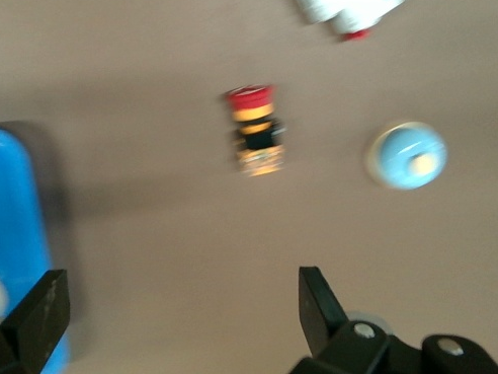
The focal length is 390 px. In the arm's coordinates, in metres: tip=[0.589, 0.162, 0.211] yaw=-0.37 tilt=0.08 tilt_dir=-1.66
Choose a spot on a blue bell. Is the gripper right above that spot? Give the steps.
Blue bell: pixel (408, 157)
Spot straight below the gripper: (190, 151)
Gap right in the image: about 0.197 m
Gap up in the image: about -0.003 m
Image right, in the arm's axes = (cos(yaw), sin(yaw)) = (cos(-0.37), sin(-0.37)) = (0.932, -0.362)
Image up, in the arm's axes = (-sin(yaw), cos(yaw)) = (0.362, 0.932)
Move = gap right * image right + gap up * image up = 0.197 * (0.932, -0.362) + (-0.003) * (0.362, 0.932) = (0.183, -0.074) m
New position = tip + move = (0.589, 0.162) + (0.183, -0.074) = (0.772, 0.088) m
Distance to move = sqrt(0.183^2 + (-0.074)^2) = 0.197 m
Lined up (within 0.02 m)? 0.197 >= 0.02, so no
